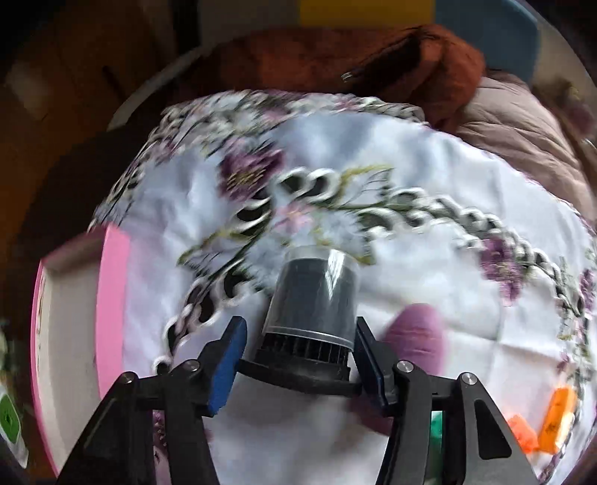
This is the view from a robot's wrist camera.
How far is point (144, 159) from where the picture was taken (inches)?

8.4 inches or so.

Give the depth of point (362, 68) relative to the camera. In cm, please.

Estimated at 29.5 centimetres.

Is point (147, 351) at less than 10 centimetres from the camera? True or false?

false

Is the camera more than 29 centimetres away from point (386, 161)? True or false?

false

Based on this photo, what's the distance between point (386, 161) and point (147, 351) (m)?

I get 0.247 metres.

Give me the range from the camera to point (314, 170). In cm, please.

Depth: 17.3 centimetres.

